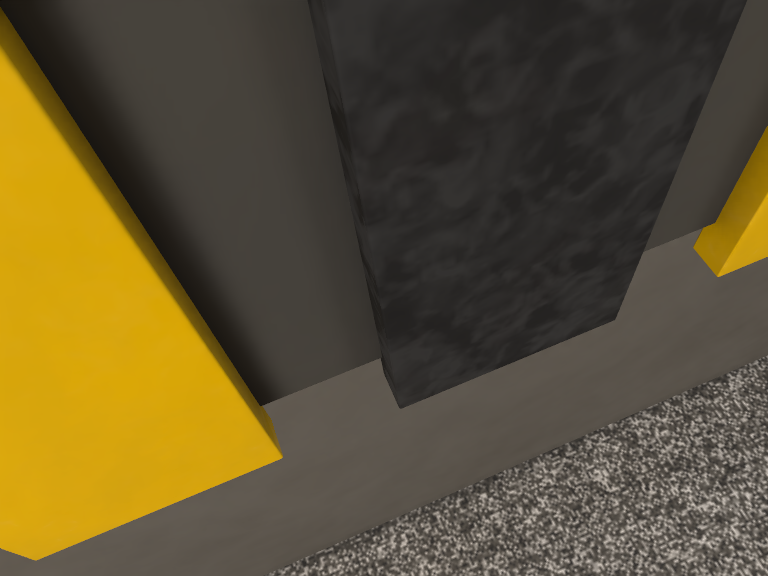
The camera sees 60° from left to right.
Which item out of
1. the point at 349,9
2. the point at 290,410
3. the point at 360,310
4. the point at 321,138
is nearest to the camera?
the point at 349,9

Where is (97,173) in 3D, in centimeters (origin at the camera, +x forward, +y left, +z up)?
(29.1, 12.4, 5.0)

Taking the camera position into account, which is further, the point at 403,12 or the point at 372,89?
the point at 372,89

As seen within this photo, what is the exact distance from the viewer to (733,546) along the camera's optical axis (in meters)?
2.12

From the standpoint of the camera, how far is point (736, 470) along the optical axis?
223.7cm

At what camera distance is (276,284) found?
434mm

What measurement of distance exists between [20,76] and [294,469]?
141.8 centimetres

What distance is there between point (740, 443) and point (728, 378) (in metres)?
0.24

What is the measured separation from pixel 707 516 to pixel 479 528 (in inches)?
28.92

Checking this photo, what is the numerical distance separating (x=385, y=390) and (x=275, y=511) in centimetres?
57.4

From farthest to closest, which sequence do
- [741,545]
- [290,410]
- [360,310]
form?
[741,545], [290,410], [360,310]

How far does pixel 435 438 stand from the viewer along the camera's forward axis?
176.6 centimetres

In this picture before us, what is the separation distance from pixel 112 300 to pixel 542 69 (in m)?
0.24

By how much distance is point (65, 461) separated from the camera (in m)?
0.45

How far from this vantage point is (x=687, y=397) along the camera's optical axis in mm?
2384

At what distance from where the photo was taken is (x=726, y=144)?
1.675 feet

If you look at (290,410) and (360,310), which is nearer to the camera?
(360,310)

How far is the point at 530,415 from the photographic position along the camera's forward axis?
1923 mm

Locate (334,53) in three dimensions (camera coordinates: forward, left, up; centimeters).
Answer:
(27.4, 2.0, 9.6)

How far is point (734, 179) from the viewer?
56.1 cm

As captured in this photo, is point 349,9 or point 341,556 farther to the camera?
point 341,556

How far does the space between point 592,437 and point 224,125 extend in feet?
7.40

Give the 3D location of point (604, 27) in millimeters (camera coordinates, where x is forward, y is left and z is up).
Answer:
(320, -105, 124)
